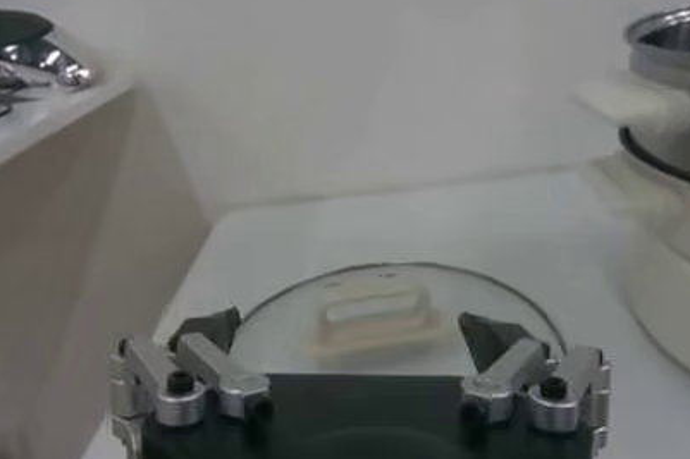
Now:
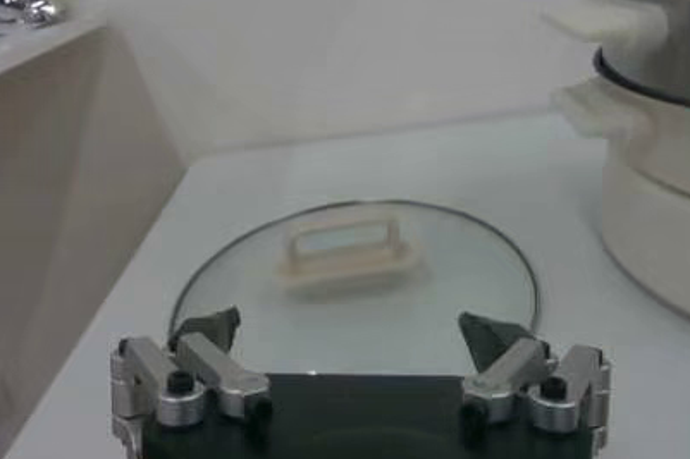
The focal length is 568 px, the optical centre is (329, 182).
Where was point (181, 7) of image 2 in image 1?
[209, 69]
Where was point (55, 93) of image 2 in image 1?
[85, 150]
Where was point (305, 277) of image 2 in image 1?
[336, 347]
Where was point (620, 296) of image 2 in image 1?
[652, 369]
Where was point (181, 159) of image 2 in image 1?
[205, 214]
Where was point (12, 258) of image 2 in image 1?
[37, 310]
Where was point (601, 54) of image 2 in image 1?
[628, 130]
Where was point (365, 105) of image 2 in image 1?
[387, 162]
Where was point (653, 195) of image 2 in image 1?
[683, 271]
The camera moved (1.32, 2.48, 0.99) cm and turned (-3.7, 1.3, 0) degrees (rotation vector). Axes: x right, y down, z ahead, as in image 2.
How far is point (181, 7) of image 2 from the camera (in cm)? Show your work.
Match in image 1: (209, 69)
Lens distortion: small
Without the rotation = (209, 69) rotated by (3.7, -1.3, 0) degrees = (194, 30)
Disparity in y = 30 - 7 = 23 px
Pixels from centre = 30 - 182 = -152 px
Depth = (focal length × move down - pixels from centre × move ahead) / disparity = (568 × 2.48 - (-152) × 0.99) / 23 = (1408.64 - (-150.48)) / 23 = 1559.12 / 23 = 67.8 cm
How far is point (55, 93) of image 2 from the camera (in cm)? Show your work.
Match in image 1: (85, 150)
Lens distortion: small
Without the rotation = (85, 150) rotated by (3.7, -1.3, 0) degrees = (68, 113)
Disparity in y = 113 - 93 = 20 px
Pixels from centre = 113 - 182 = -69 px
Depth = (focal length × move down - pixels from centre × move ahead) / disparity = (568 × 2.48 - (-69) × 0.99) / 20 = (1408.64 - (-68.31)) / 20 = 1476.95 / 20 = 73.8 cm
